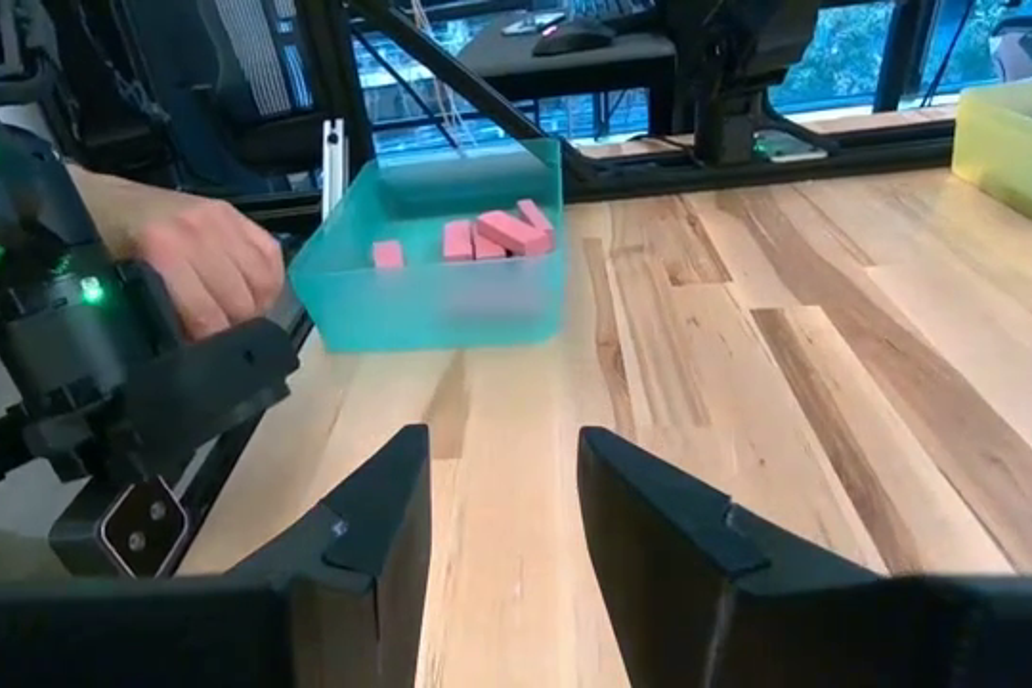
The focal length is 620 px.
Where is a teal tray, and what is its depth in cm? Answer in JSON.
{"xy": [438, 304], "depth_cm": 40.6}
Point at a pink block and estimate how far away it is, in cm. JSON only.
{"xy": [387, 249], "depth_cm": 55.1}
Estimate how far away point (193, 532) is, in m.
0.314
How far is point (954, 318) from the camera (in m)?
0.374
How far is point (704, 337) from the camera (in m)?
0.397
